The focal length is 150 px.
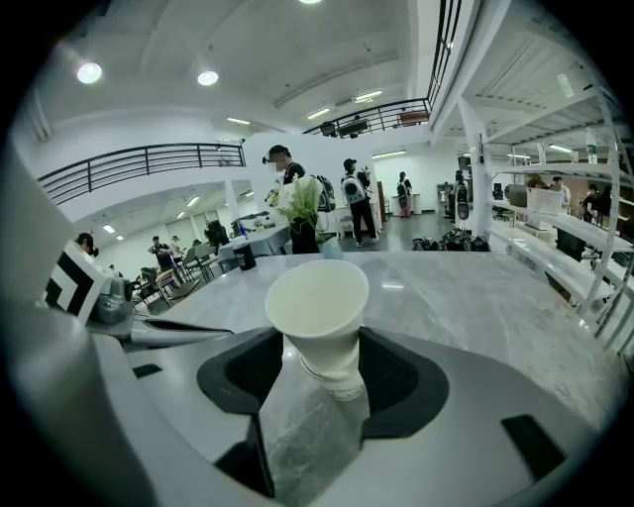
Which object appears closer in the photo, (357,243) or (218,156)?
(357,243)

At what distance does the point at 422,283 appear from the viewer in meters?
0.317

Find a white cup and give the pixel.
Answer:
(319, 312)

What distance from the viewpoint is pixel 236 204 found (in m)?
4.093

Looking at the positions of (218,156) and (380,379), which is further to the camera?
(218,156)

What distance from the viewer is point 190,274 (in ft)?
8.533

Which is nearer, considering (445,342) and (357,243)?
(445,342)

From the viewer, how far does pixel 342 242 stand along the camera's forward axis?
3306mm

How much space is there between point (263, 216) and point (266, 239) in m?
3.150

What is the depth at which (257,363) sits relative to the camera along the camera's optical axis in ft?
0.209

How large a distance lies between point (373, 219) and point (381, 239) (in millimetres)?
447

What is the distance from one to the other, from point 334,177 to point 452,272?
11.620 feet

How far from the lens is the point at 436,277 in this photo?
0.322m

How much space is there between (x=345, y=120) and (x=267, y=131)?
3.004 metres

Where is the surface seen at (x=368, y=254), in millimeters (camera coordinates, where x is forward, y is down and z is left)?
(543, -4, -174)

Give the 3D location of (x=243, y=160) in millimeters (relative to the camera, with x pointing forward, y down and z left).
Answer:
(4123, -3147, 2571)

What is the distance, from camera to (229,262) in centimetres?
158.1

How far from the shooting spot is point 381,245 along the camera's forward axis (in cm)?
267.0
